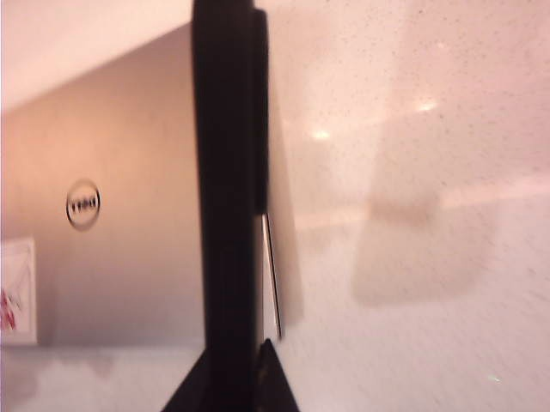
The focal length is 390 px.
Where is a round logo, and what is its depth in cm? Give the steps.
Pixel: (82, 196)
Endpoints: (83, 179), (83, 229)
Size in pixels = 229 − 179 = 50 px
Physical size ≈ 4.0 cm
Depth = focal length × physical size / size in pixels = 390 × 4.0 / 50 = 31.2 cm
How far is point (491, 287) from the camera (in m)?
0.198
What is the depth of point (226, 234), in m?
0.070
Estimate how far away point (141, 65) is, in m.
0.291
